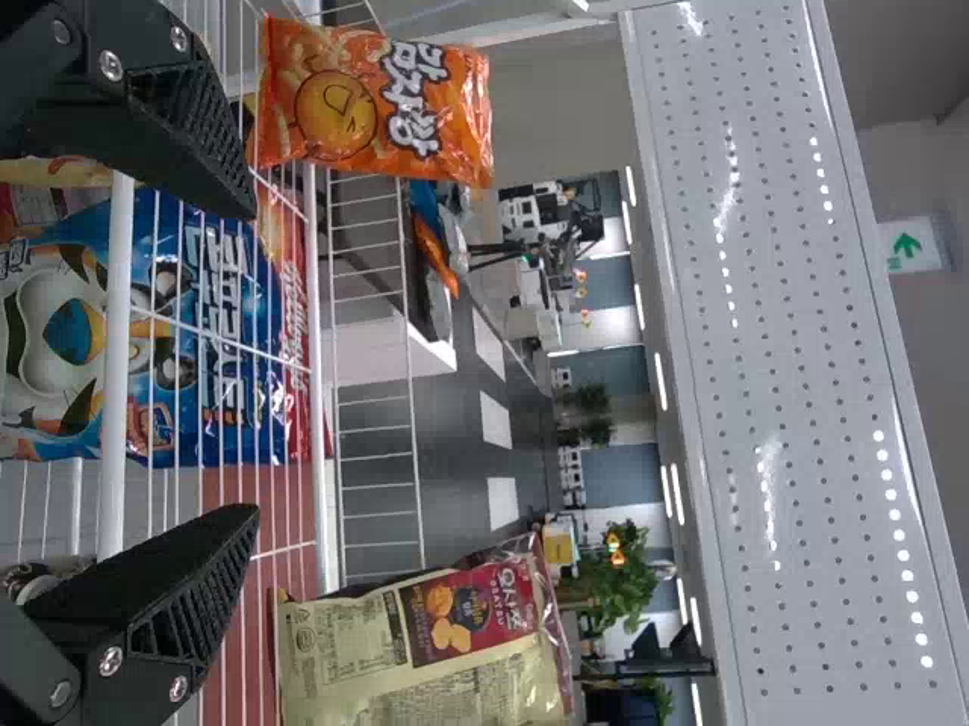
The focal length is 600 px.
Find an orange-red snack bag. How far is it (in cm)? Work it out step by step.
Pixel: (352, 99)
Opposite edges: (261, 92), (490, 113)
Size in pixels = √((490 - 261)² + (113 - 92)²) = 230 px
True size ≈ 21.9 cm
Distance = focal length · true size / size in pixels = 600 · 21.9 / 230 = 57.1 cm
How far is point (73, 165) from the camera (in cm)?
51.8
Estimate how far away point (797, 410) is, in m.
0.502
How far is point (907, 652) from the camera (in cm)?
44.9
